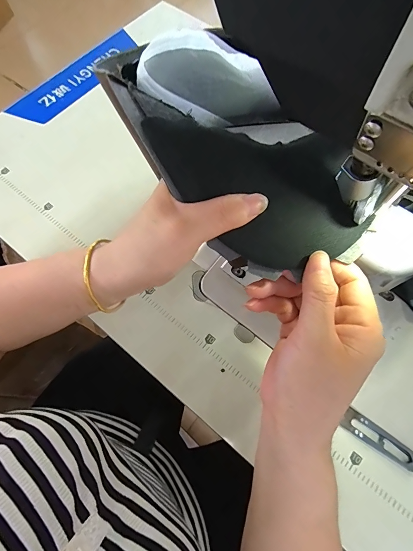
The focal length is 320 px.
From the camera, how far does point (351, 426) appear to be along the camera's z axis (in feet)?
1.131

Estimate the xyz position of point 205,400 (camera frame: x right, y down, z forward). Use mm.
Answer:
(-2, 141, 358)

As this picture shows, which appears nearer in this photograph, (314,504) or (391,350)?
(314,504)

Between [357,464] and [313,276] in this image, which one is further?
[357,464]

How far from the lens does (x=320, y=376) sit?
0.615 feet

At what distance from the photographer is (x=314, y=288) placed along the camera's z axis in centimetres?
20.0

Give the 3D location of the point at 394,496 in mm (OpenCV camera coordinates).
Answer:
(192, 225, 323)

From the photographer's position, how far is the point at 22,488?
0.184 m

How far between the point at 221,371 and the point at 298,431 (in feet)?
0.595

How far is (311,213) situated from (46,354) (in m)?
0.503

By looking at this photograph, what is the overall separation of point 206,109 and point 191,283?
0.690 ft

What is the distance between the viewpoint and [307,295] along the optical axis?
0.661 feet

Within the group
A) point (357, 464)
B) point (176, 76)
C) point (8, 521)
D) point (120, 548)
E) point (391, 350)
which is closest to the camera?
point (8, 521)

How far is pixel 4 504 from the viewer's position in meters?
0.173

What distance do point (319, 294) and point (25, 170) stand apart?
1.560ft

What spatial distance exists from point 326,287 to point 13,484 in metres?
0.219

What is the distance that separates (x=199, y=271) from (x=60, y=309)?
190 millimetres

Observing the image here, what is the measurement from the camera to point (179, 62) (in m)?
0.234

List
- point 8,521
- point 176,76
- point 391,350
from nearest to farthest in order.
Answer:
point 8,521
point 176,76
point 391,350

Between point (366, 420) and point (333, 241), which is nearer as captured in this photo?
point (333, 241)

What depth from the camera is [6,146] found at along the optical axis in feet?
1.605

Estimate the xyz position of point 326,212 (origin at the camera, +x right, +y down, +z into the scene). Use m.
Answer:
(0.085, -0.044, 0.223)

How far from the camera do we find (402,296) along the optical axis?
0.331m
